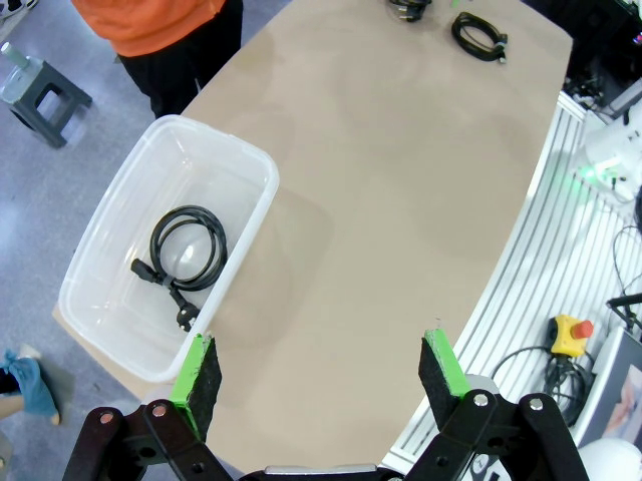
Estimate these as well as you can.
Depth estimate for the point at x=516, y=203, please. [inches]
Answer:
About 22.6 in
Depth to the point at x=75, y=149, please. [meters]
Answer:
About 1.546 m
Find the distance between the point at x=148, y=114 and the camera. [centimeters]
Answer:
About 157.1 cm
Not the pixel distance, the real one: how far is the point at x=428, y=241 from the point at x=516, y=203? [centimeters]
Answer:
About 18.6 cm
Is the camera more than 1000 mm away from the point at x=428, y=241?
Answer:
No
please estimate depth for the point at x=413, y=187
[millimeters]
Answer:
About 575 mm
